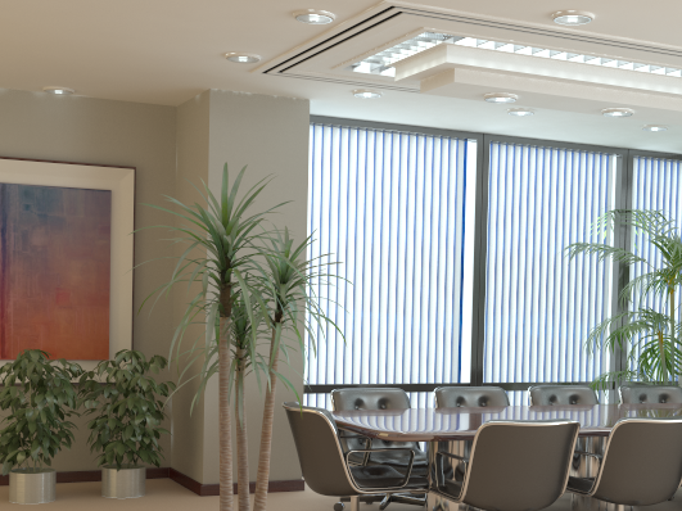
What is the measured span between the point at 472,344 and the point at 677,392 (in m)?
1.89

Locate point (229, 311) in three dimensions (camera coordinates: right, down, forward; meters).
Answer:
(-0.46, 0.23, 4.69)

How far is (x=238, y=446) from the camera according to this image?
4810 mm

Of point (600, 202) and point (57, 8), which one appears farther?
point (600, 202)

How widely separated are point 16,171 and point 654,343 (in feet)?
20.3

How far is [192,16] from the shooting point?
6.46 meters

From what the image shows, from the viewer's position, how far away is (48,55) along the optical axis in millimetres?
7688

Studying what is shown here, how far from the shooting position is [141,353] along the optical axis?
8.56 meters

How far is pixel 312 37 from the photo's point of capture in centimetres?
686

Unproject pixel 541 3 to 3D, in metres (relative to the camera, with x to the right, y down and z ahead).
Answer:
(1.03, -1.29, 5.87)

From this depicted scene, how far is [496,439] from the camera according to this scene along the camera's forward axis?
6155mm

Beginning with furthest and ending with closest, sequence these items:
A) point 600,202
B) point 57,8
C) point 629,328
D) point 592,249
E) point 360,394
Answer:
point 600,202 > point 592,249 > point 629,328 > point 360,394 > point 57,8

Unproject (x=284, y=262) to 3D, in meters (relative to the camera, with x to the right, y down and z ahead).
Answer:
(-0.23, 0.03, 4.69)

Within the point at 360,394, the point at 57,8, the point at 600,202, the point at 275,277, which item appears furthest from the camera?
the point at 600,202

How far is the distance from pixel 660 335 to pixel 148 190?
4.43 metres

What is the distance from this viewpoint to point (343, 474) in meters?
6.62

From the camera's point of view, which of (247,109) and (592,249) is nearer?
(247,109)

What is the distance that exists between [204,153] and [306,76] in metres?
1.17

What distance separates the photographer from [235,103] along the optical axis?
8.69 meters

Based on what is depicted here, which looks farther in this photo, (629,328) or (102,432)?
(629,328)

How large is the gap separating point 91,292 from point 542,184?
4.29 meters

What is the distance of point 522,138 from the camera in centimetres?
1044

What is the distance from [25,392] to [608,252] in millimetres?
5115
